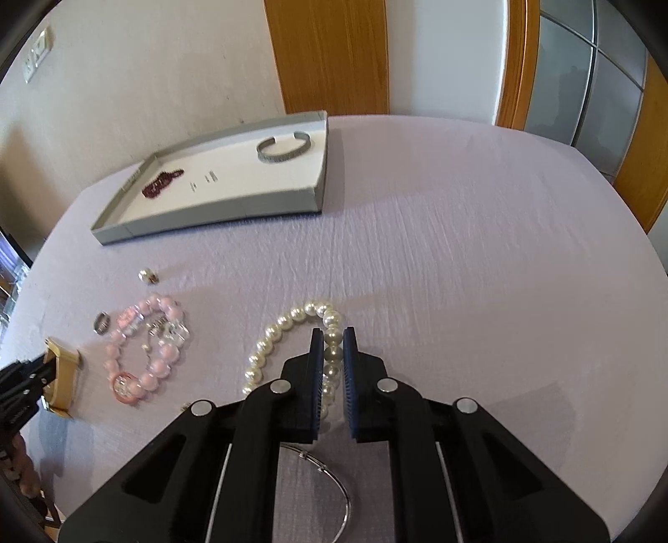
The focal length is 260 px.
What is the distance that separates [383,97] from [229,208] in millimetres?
293

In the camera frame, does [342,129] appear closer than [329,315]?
No

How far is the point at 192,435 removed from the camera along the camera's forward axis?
49 millimetres

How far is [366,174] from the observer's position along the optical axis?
23.8cm

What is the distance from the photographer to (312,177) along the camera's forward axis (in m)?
0.24

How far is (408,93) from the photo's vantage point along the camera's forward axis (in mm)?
317

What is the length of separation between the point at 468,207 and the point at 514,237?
0.05 metres

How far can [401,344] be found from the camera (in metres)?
0.14

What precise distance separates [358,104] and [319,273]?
30.6 centimetres

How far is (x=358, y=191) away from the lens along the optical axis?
223 millimetres

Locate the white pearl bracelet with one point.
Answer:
(272, 334)

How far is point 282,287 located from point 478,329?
12.9cm

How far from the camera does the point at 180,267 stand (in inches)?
7.60

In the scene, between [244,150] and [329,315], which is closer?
[329,315]

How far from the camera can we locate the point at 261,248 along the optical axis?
19.3 cm

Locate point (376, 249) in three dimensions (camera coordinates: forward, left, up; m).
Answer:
(0.180, -0.031, 0.016)

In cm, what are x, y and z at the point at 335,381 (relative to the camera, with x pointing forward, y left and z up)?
(12.6, -0.2, -5.7)

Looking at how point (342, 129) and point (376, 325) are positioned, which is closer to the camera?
point (376, 325)

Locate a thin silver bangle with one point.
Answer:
(338, 492)
